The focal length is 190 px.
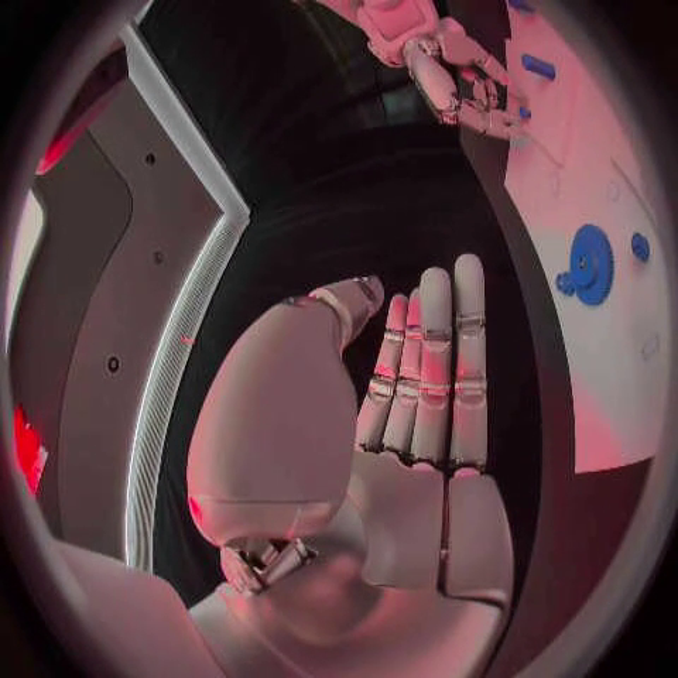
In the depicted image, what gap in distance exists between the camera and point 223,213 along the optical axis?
1.32 m

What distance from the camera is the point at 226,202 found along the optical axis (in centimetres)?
133.1

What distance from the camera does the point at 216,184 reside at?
4.154 ft
